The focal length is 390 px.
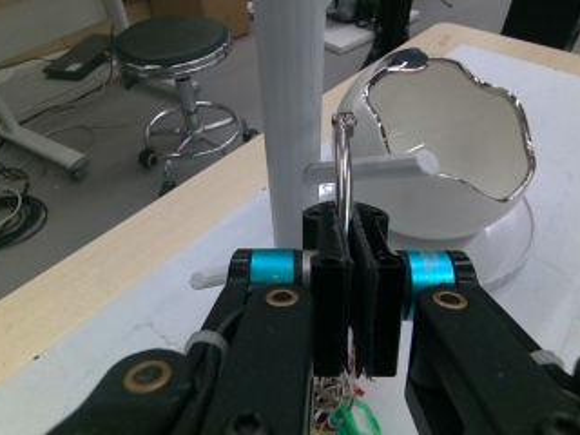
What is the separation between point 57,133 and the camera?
1.556 metres

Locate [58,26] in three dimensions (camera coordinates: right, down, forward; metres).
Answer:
(-0.857, -0.711, 1.479)

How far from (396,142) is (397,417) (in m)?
0.198

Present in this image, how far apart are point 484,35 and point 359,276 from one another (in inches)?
26.37

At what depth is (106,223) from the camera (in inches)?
47.80

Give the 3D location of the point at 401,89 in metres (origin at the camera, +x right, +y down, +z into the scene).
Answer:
(0.081, -0.093, 0.284)

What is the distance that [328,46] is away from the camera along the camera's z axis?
6.616 feet

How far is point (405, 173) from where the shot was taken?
106 millimetres

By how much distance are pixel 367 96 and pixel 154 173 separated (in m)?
1.246

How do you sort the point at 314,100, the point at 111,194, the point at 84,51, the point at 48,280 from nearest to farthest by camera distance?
the point at 314,100 < the point at 48,280 < the point at 111,194 < the point at 84,51

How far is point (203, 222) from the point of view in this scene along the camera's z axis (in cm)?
33.8

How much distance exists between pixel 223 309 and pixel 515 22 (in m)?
2.318

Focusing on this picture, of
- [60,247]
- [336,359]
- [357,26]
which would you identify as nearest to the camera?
[336,359]

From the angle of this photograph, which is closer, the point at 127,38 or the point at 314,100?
the point at 314,100

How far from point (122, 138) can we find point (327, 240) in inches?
62.77

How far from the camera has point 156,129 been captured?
4.889 ft

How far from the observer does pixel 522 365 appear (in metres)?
0.055

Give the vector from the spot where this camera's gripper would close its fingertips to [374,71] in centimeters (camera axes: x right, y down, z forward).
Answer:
(3.9, -9.8, 12.9)

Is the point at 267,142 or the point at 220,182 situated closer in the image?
the point at 267,142

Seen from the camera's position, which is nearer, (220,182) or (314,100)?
(314,100)

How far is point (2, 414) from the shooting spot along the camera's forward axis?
224 mm

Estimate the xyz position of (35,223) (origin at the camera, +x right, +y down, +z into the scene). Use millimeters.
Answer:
(-775, 20, 1216)

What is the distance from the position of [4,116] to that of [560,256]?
1737 millimetres

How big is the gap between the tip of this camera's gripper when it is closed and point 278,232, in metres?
0.059

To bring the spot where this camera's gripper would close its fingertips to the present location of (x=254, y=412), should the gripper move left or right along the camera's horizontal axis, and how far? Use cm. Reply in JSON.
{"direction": "left", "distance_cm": 1.8}

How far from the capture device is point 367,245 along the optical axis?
0.287ft

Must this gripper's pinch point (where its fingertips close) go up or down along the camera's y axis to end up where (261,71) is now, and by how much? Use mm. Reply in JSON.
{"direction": "up", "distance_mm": 52}
